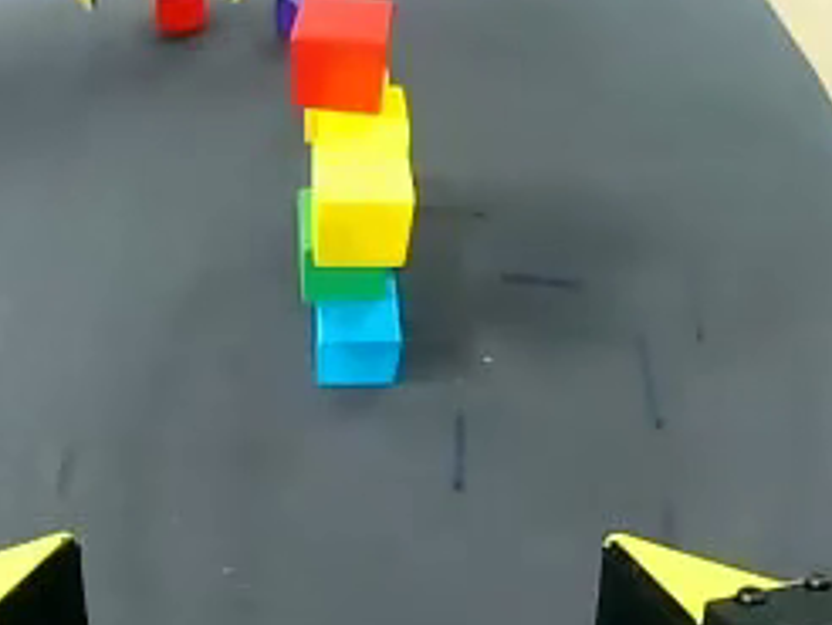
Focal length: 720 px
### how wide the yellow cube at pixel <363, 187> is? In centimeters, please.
About 3.0 centimeters across.

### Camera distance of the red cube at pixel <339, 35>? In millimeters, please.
Estimated at 216 millimeters.

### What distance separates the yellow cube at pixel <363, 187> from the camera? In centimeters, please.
Maybe 21.5 centimeters.

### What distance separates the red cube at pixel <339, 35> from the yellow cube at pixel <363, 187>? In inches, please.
The distance is about 2.0 inches.

